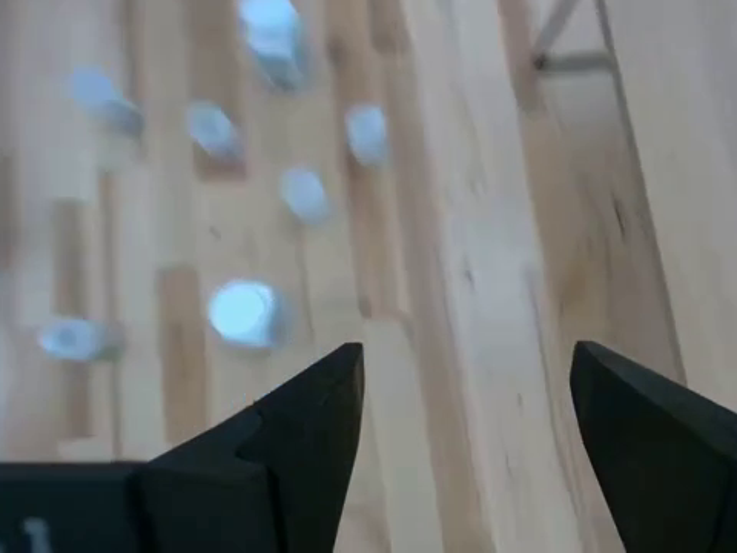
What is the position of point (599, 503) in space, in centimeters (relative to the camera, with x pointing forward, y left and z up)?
(41.0, -20.1, -19.7)

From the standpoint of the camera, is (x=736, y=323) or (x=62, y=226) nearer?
(x=736, y=323)

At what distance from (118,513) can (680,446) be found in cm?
6.6

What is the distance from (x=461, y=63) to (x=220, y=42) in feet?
0.776

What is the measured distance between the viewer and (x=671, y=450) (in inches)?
2.58

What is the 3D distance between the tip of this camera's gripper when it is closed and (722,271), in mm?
278

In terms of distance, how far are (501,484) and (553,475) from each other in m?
0.047

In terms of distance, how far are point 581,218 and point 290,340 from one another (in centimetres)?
29.1

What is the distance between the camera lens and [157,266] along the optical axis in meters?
0.468

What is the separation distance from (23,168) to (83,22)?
154mm

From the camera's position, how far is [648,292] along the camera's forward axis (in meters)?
0.438

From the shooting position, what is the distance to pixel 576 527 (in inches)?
16.06

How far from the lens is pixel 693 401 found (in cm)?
7.0

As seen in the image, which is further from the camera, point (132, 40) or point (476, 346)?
point (132, 40)

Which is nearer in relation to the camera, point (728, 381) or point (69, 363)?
point (728, 381)

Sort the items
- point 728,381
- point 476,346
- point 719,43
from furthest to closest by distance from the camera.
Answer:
point 476,346
point 719,43
point 728,381

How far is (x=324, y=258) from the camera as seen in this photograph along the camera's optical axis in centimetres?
46.1

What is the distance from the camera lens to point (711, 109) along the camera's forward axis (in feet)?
1.025

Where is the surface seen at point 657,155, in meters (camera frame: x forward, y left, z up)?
(0.310, -0.191, 0.080)

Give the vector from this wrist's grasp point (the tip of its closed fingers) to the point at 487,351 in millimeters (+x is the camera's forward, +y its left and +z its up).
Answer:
(331, -85, -47)

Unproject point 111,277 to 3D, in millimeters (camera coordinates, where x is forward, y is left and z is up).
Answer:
(468, 226, -1)

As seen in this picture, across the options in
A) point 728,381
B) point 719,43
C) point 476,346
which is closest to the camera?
point 728,381

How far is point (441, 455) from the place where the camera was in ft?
1.396

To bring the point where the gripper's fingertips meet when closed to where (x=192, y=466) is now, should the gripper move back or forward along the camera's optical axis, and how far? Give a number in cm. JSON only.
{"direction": "back", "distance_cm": 4.8}

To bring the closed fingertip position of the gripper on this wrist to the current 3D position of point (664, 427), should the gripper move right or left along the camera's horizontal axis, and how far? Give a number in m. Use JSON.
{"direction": "right", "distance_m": 0.020}

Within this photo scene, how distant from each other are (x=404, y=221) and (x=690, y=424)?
0.406 meters

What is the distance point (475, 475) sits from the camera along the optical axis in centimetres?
42.1
